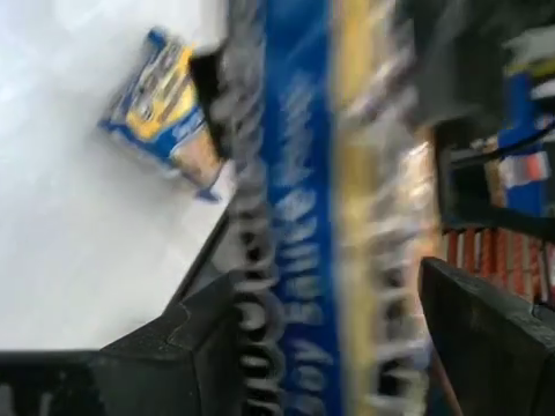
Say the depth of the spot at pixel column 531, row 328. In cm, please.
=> 6.0 cm.
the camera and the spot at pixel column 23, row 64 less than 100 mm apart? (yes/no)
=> No.
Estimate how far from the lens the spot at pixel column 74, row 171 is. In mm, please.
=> 283 mm.
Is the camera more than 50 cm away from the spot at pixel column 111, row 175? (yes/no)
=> No.
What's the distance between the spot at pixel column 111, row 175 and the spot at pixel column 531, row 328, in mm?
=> 305 mm.
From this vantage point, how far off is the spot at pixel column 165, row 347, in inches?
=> 2.4 in.
